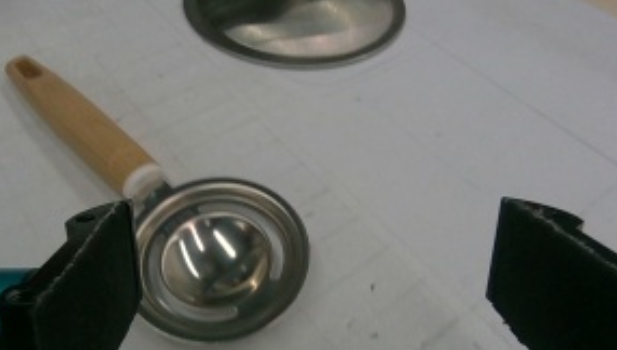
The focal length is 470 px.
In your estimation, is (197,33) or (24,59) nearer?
(24,59)

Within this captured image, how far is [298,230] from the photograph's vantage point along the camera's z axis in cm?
19.0

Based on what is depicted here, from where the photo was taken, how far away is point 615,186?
0.243 metres

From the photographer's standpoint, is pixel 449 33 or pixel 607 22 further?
pixel 607 22

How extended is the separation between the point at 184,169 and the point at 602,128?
225 mm

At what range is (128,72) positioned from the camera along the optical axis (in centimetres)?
26.1

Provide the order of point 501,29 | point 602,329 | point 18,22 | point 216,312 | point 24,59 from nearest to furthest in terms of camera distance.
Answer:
point 602,329 < point 216,312 < point 24,59 < point 18,22 < point 501,29

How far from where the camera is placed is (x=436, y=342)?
0.178 m

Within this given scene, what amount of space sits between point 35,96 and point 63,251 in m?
0.183

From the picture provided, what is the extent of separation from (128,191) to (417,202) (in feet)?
0.424

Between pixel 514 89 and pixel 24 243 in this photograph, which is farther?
pixel 514 89

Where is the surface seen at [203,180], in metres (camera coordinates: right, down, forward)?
(-0.046, 0.002, 0.200)

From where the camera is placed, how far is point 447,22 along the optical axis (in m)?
0.325

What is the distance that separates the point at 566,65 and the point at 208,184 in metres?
0.237

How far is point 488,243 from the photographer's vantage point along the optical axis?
0.693 feet

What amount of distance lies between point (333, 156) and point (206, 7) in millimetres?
145

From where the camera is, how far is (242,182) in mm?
201

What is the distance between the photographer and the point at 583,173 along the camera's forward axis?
246mm

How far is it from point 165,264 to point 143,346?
0.102ft

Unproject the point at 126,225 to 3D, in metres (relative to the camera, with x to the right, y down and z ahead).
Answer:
(-0.038, 0.010, 0.093)

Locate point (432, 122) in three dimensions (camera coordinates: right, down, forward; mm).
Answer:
(65, -28, 260)

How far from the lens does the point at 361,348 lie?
173 mm

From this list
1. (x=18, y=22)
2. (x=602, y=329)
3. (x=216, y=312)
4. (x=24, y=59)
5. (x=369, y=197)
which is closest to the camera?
(x=602, y=329)
